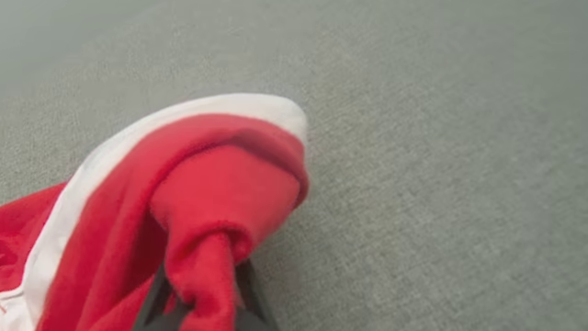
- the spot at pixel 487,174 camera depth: 18 cm
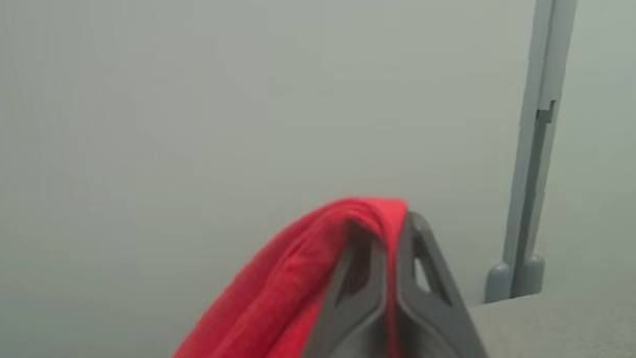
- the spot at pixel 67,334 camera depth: 63 cm
